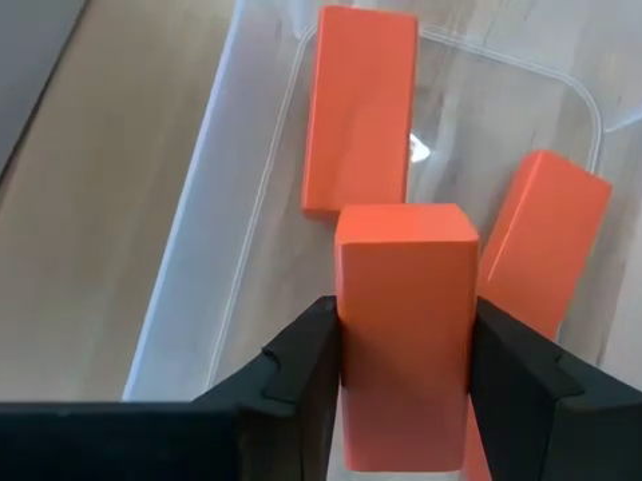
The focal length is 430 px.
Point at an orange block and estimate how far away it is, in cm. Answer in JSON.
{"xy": [357, 147], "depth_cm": 12.7}
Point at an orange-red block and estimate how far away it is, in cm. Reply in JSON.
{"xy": [554, 205], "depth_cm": 14.4}
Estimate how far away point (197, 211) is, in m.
0.149
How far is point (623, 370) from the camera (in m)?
0.164
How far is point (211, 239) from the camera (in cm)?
14.9
